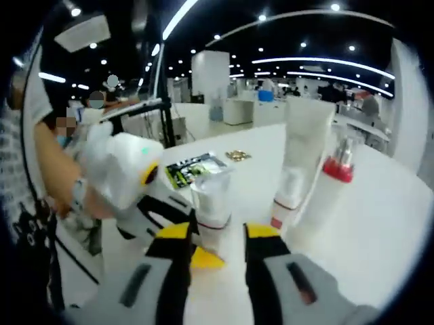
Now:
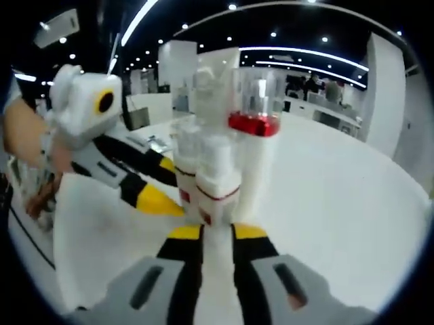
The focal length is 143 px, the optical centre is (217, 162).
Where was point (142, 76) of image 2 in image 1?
[174, 84]
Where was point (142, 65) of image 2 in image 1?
[175, 74]
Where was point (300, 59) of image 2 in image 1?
[329, 70]
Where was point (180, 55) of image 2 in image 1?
[213, 65]
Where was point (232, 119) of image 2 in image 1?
[325, 166]
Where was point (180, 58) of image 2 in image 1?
[213, 68]
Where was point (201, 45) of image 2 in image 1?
[234, 56]
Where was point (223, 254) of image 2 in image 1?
hidden
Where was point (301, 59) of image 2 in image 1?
[330, 69]
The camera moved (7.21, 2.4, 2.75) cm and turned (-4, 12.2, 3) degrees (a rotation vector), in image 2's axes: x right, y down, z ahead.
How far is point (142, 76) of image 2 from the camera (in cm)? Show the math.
Same point in image 1: (174, 84)
Lens distortion: too large to triangulate
Estimated depth ≈ 369.0 cm
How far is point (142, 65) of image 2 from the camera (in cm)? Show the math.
Same point in image 1: (175, 74)
Lens distortion: too large to triangulate
Estimated depth ≈ 355.4 cm
